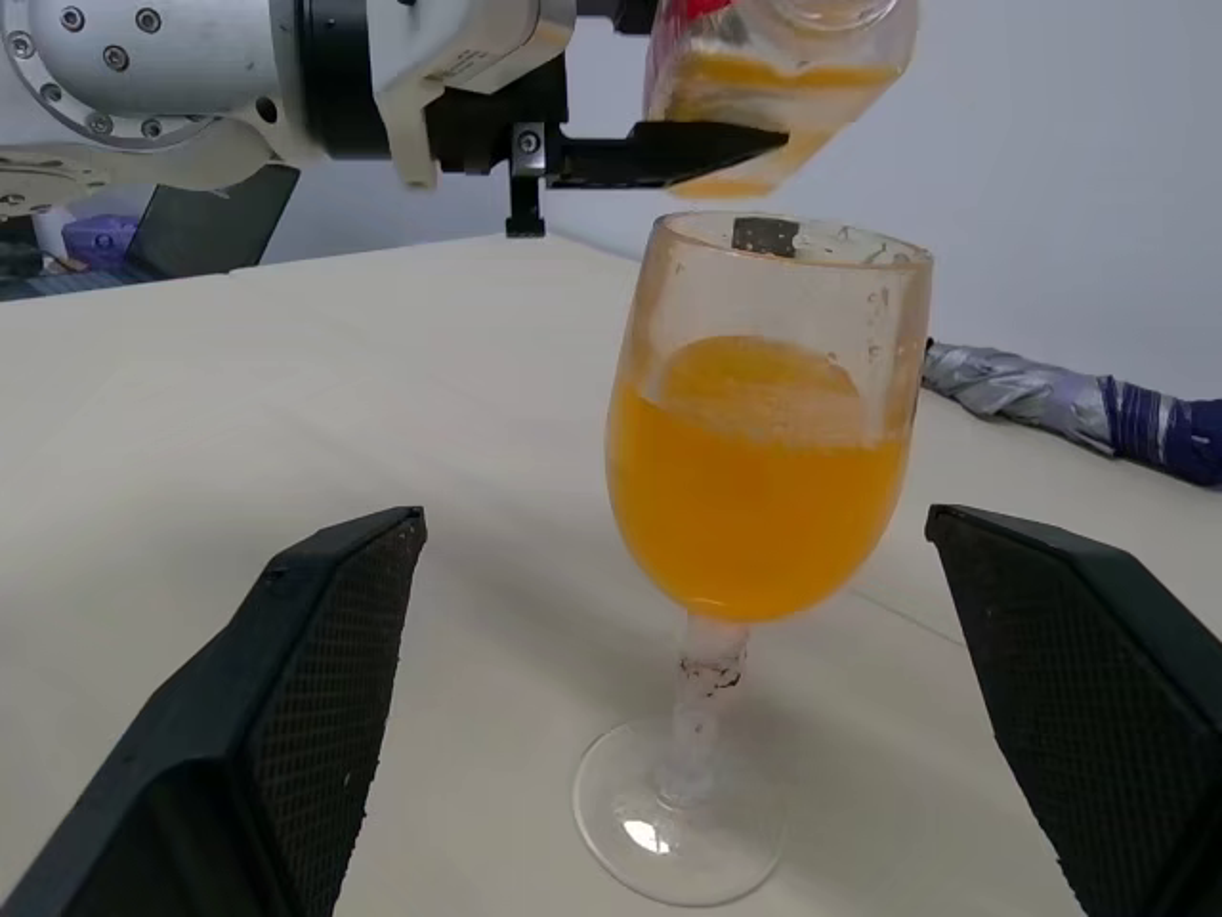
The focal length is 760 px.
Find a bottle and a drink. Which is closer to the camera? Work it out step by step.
Bottle: pixel (799, 67), depth ≈ 17.4 cm
Drink: pixel (753, 495), depth ≈ 15.4 cm
Compare the depths: 15.4 < 17.4
Closer: drink
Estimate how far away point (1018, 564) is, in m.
0.083
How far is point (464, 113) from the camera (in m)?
0.197
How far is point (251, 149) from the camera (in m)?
0.206
